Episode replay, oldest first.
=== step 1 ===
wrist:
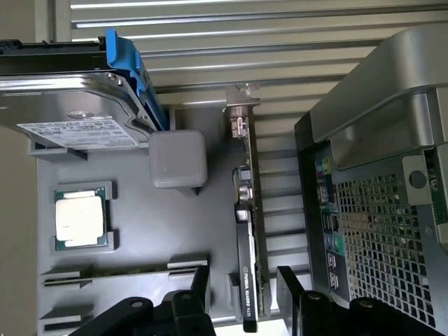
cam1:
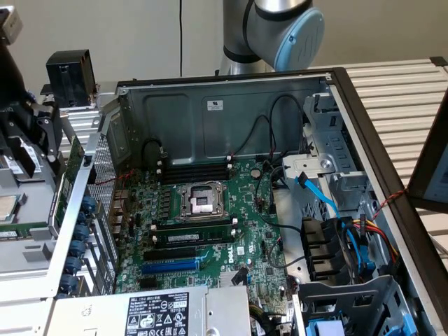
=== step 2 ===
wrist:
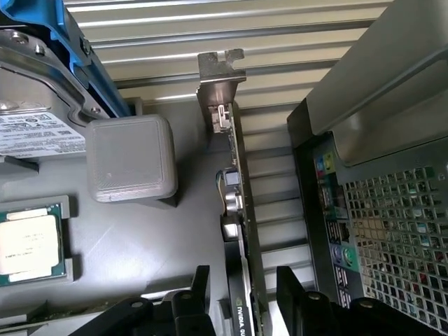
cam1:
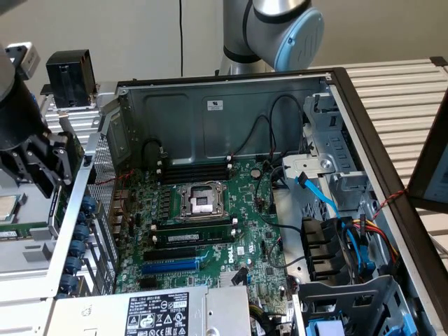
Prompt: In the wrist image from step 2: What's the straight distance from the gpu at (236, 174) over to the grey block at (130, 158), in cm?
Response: 7.5

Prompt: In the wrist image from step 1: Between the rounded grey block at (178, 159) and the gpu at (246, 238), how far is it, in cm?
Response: 8.8

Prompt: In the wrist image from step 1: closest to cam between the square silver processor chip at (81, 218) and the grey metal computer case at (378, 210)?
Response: grey metal computer case

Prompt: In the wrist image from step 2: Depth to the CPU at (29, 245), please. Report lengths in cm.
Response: 19.9

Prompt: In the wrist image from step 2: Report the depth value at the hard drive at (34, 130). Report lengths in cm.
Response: 15.2

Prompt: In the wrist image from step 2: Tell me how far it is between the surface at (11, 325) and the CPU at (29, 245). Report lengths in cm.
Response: 5.2

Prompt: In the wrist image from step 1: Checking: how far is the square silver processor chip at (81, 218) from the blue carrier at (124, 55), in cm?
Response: 17.7

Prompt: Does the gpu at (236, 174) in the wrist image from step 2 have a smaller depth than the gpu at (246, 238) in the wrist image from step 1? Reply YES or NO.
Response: YES

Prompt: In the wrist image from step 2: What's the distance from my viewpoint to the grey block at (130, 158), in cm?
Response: 8.9

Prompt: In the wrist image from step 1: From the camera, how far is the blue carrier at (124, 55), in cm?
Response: 13.0

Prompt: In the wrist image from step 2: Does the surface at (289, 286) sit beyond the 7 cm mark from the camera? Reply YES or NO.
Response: YES

